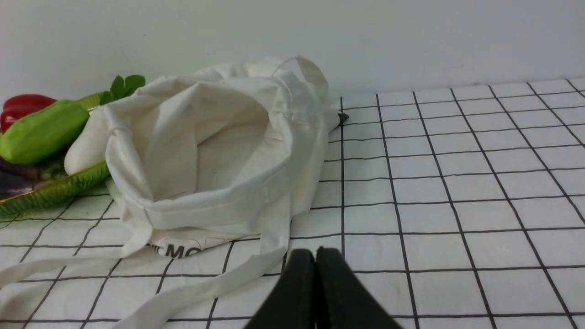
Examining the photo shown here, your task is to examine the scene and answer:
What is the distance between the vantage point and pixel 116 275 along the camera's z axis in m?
0.338

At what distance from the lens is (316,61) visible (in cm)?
55.6

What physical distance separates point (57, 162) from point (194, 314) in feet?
0.791

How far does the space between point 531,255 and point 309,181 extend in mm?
185

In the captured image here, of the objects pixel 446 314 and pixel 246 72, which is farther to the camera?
pixel 246 72

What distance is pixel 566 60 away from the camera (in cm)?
54.3

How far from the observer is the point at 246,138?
0.472 metres

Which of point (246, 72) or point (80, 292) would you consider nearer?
point (80, 292)

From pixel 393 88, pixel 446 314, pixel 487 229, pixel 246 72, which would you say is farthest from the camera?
pixel 393 88

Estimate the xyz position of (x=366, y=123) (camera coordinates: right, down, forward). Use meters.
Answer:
(0.091, -0.056, 0.505)

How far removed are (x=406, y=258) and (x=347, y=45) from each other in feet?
1.034

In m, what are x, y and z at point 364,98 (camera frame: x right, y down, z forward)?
(0.097, -0.094, 0.556)

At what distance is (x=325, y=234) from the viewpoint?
0.358 metres

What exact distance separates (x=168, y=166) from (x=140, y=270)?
10.3 cm

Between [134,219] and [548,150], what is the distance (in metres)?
0.414

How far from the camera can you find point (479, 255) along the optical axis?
1.066 ft

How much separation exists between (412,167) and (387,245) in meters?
0.115

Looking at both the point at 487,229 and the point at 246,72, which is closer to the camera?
the point at 487,229

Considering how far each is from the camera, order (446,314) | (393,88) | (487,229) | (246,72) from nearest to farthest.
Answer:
(446,314), (487,229), (246,72), (393,88)

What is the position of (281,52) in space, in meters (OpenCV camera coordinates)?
(-0.013, -0.154, 0.549)

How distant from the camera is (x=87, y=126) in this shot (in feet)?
1.301

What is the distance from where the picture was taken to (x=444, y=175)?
41.1 cm

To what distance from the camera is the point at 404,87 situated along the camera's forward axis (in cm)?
57.8
